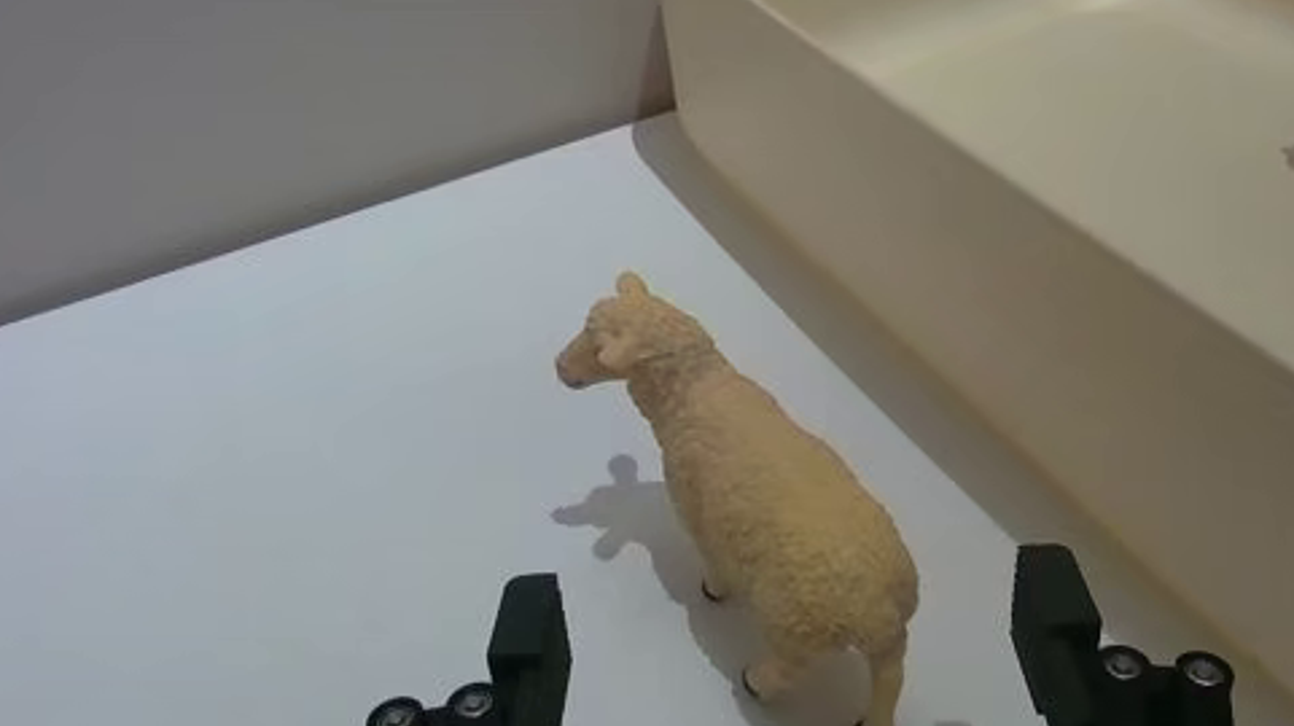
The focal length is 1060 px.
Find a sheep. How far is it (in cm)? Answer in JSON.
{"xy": [770, 531], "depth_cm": 19.3}
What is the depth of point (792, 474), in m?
0.20
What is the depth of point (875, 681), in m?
0.20
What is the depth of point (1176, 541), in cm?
22.1
